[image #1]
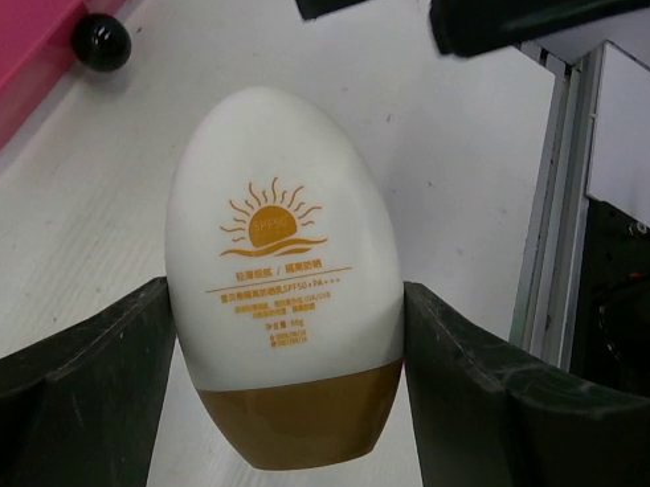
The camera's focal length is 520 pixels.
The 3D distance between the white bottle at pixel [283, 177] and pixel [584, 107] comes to 0.435 m.
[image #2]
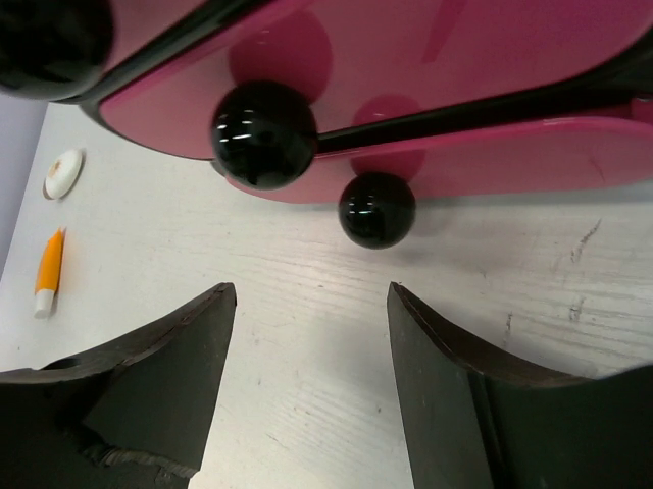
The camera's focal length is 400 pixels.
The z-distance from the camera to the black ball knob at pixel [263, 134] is 0.105 m.
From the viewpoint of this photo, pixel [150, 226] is 0.366 m away.
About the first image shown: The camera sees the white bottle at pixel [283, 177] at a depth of 0.124 m.
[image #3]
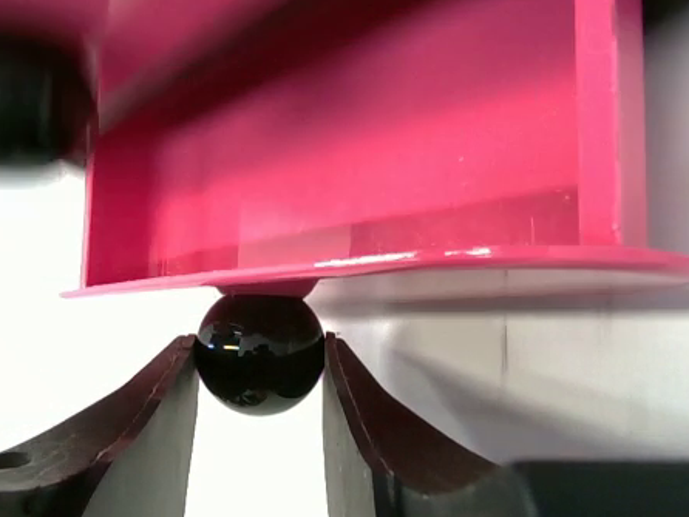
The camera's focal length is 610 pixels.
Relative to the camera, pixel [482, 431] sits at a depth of 0.134 m.
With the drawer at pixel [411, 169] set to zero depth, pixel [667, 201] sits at -0.029 m.
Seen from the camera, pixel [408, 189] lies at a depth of 0.143 m.
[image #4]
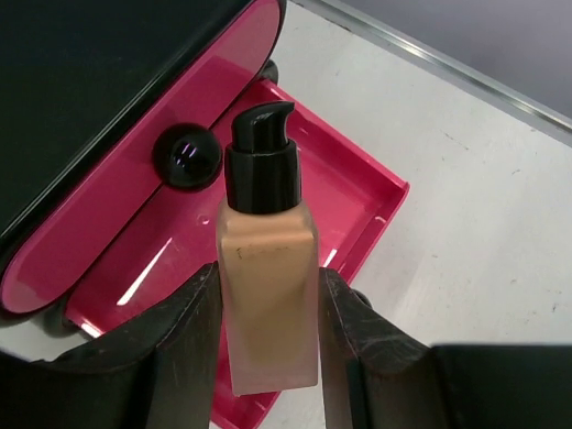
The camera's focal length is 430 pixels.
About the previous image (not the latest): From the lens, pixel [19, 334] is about 0.387 m away.
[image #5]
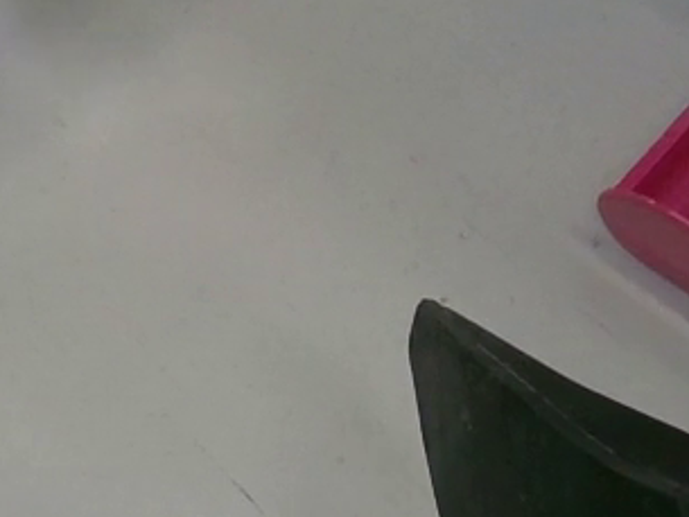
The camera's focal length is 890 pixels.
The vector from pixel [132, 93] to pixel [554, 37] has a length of 0.190 m.
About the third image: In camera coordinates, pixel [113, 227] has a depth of 0.201 m.
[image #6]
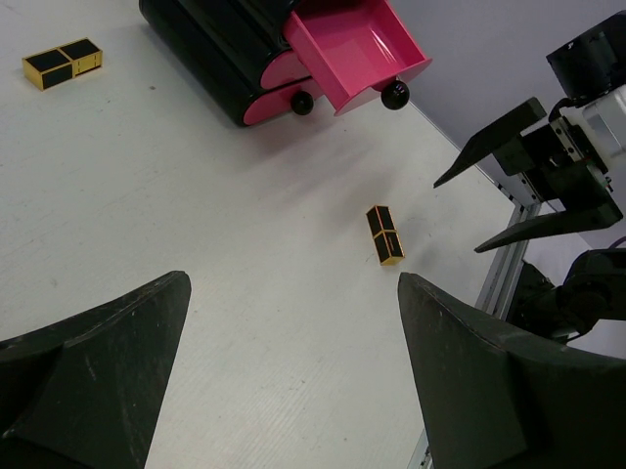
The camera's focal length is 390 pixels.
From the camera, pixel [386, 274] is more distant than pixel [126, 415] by 0.374 m.
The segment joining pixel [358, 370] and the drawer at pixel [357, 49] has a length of 0.356 m.
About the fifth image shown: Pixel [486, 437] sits 0.119 m from the camera.
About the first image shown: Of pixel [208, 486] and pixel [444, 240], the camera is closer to pixel [208, 486].
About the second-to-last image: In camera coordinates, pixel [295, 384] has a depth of 0.340 m.
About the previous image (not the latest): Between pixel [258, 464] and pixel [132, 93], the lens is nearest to pixel [258, 464].
